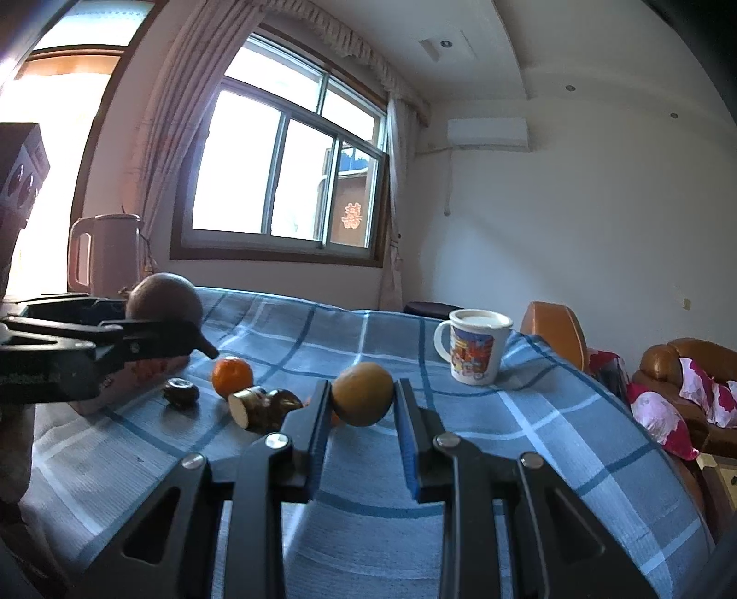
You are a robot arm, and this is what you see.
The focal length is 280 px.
Operator: To swap the places of the printed mug at (x=479, y=333) and the small yellow-brown round fruit at (x=364, y=387), which way in the image must the printed mug at (x=479, y=333) move, right or left?
Robot: left
Operator: Suppose the printed mug at (x=479, y=333) is to be moved into the small yellow-brown round fruit at (x=364, y=387)'s column of the photo. Is the needed shift toward the right?
Robot: no
Operator: If a portrait-mode effect kept the foreground crisp and blurred the background, which of the small yellow-brown round fruit at (x=364, y=387) or the printed mug at (x=479, y=333) would end up sharper?
Robot: the small yellow-brown round fruit
